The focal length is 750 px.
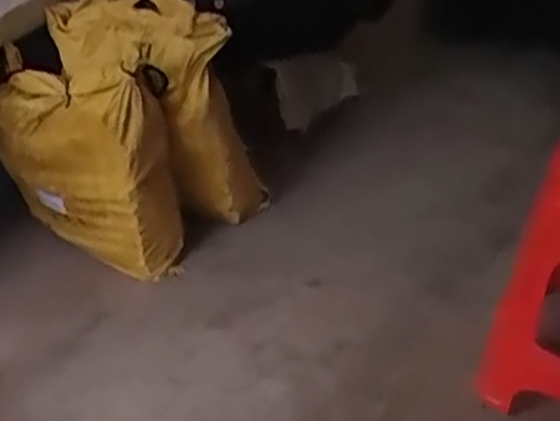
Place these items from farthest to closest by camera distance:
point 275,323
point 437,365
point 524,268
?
point 275,323 → point 437,365 → point 524,268

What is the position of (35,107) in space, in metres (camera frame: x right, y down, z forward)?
(-0.515, -0.216, 1.572)

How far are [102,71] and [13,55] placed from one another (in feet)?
0.872

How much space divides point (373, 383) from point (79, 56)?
36.82 inches

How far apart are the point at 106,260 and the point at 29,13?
23.89 inches

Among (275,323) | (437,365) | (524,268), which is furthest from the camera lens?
(275,323)

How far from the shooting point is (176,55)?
5.266 feet

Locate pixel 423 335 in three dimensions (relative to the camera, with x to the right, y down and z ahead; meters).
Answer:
(0.271, 0.236, 1.408)

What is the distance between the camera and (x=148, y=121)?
159.6 cm

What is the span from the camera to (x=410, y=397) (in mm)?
1376

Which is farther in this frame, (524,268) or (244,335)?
(244,335)

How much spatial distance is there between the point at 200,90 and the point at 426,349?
72.7 cm

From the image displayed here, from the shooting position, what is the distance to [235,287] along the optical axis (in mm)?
1673

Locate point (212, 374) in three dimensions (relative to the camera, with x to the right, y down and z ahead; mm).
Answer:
(-137, 331, 1506)

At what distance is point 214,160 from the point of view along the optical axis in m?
1.700

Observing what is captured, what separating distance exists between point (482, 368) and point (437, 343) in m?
0.091

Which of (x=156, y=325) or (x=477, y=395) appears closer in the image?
(x=477, y=395)

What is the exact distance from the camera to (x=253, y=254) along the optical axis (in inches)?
67.90

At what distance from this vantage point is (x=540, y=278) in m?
1.211

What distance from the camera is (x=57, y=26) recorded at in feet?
5.612

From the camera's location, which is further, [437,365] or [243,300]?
[243,300]

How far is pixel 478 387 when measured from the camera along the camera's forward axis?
4.413 ft

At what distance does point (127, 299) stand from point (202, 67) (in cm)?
54.5
